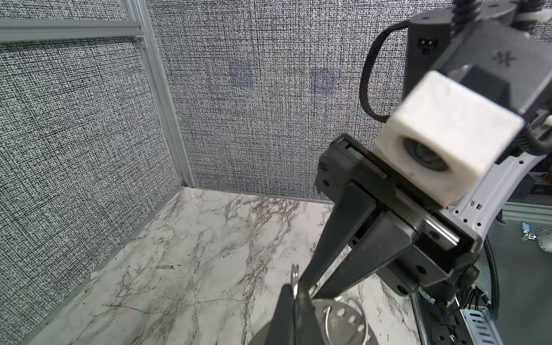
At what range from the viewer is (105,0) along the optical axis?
567mm

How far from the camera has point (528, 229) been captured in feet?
1.837

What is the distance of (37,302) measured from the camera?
49.9cm

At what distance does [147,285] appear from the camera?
1.744 feet

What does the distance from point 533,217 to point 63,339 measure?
3.821 ft

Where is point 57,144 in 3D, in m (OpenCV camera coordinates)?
(-0.461, -0.055, 0.513)

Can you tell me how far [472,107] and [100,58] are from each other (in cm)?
73.6

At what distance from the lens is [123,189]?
0.669m

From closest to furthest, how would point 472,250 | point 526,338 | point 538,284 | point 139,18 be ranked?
point 472,250 → point 526,338 → point 538,284 → point 139,18

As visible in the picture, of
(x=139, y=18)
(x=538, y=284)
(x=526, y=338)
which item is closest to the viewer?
(x=526, y=338)

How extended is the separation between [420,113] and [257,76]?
629 millimetres

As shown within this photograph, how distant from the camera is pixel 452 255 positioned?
12.5cm

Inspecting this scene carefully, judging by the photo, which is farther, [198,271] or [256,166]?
[256,166]

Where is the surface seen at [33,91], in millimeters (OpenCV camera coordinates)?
(-461, -146, 465)

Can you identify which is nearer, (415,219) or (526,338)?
(415,219)

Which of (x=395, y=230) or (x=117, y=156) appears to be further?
(x=117, y=156)

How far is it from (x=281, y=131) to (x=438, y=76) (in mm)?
648

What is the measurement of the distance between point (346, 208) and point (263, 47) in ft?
1.909

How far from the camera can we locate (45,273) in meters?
0.510

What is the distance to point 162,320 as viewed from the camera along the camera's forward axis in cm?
46.4

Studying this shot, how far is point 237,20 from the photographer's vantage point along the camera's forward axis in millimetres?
587

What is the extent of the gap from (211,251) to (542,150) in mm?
604

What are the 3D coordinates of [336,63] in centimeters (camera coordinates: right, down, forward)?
(16.0, -26.5, 57.3)
